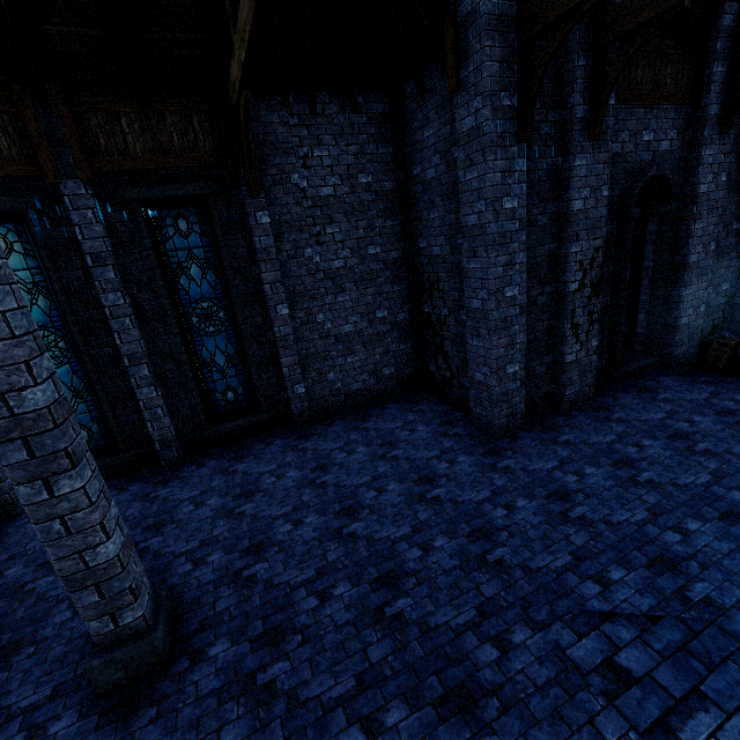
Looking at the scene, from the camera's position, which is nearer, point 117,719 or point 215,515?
point 117,719

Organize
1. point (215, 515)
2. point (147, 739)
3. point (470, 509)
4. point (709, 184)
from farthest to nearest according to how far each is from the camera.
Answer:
point (709, 184)
point (215, 515)
point (470, 509)
point (147, 739)

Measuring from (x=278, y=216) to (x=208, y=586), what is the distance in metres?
6.85

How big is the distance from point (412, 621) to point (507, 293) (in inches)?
209

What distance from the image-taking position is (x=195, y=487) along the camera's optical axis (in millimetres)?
7363

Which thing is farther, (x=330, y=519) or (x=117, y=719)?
(x=330, y=519)

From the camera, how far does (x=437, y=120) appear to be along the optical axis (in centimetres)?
716

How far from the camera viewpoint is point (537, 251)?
7.11 metres

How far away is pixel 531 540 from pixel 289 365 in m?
6.03

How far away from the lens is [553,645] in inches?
149

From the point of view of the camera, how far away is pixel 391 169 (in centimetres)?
860

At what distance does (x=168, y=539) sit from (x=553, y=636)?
565 centimetres

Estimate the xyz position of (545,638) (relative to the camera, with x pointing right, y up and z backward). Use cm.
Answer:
(183, -280, -386)

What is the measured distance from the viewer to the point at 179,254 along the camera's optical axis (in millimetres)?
7730

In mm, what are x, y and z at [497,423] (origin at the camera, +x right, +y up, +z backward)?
(2568, -1081, -7438)

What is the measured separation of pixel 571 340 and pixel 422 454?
3914 millimetres

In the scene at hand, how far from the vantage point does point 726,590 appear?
13.4 feet

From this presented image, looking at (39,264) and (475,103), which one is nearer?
(475,103)

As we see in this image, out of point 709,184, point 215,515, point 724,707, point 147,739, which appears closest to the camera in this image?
point 724,707

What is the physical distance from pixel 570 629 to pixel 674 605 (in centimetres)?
119

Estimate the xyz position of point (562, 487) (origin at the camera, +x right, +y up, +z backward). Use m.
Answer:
(3.10, -1.89, -5.96)

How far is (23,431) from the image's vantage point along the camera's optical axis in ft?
10.2

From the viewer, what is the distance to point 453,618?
4.19 meters
